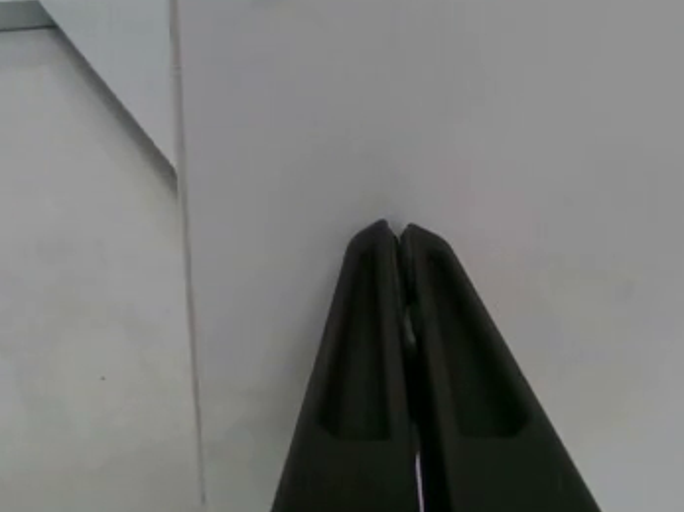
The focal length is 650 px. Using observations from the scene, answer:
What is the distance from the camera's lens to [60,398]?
0.93 meters

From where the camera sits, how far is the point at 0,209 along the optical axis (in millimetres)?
1227

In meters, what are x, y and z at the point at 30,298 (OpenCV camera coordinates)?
(-0.514, 0.070, 1.067)

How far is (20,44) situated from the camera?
176.2cm

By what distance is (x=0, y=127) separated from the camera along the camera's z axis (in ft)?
4.74

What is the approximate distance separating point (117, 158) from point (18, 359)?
21.77 inches

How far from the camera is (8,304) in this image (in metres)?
1.05

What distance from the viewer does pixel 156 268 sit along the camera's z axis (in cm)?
114.4

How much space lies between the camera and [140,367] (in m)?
0.98

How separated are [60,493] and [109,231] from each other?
1.708ft

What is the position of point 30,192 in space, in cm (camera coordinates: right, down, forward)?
(-61.5, -12.6, 127.7)

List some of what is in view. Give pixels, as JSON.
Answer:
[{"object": "door", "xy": [615, 203]}]

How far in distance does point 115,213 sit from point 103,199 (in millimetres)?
53

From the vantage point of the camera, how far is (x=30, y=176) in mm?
1316

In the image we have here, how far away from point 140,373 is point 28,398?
0.16 m
